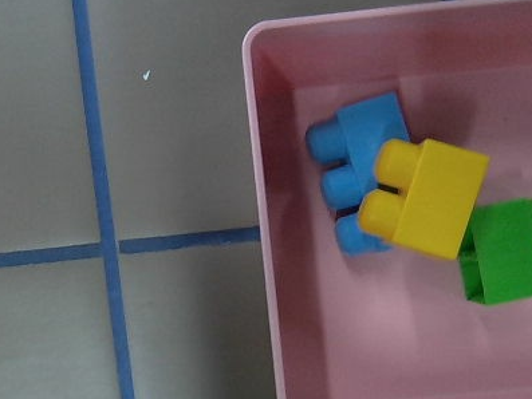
Q: If a gradient fades the image to black at its top edge, which of the yellow block located at (437, 176) or the green block located at (507, 268) would be dimmed more?
A) the yellow block
B) the green block
A: A) the yellow block
Q: The yellow block located at (437, 176) lands on which side, left or right, if the image is flipped top-to-bottom?
A) right
B) left
A: A) right
Q: If the photo is rotated 90 degrees clockwise, which ends up farther left: the green block located at (507, 268) or the yellow block located at (437, 176)?
A) the green block
B) the yellow block
A: A) the green block
